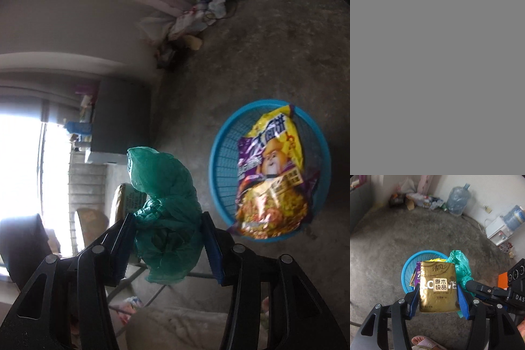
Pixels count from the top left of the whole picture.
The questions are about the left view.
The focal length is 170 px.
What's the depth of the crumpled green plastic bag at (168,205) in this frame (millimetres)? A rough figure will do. 112 millimetres
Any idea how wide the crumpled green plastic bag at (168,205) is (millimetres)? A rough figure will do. 49 millimetres
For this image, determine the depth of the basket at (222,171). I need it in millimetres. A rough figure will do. 365 millimetres
